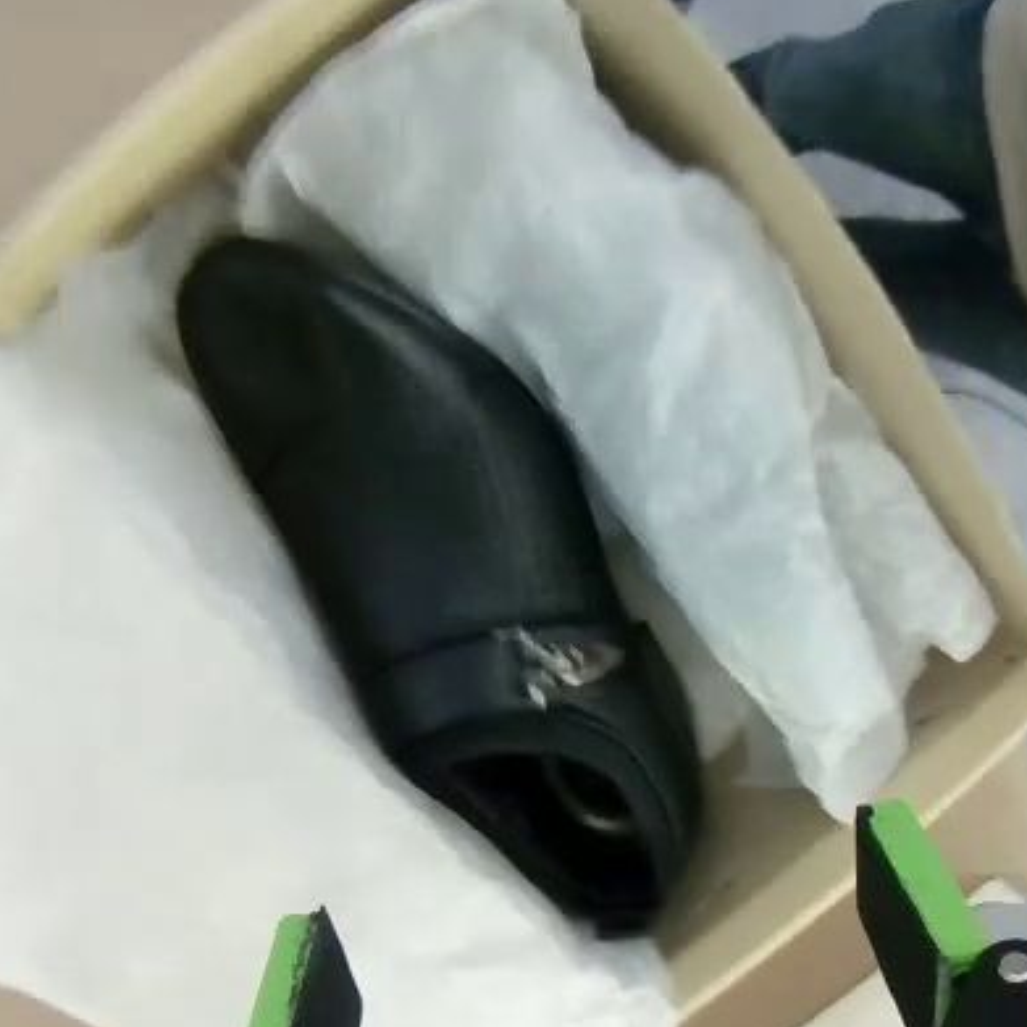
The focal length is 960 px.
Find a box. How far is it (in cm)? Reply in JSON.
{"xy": [760, 936], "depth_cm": 31.6}
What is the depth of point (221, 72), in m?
0.214
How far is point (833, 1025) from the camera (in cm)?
46.7
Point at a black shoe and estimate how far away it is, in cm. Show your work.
Pixel: (416, 476)
Edge pixels: (331, 636), (586, 506)
Size in the image = √((586 − 331)² + (636 − 506)²) = 286 px
True size ≈ 9.2 cm
Depth = focal length × true size / size in the image = 960 × 9.2 / 286 = 30.9 cm
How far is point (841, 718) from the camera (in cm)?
31.5
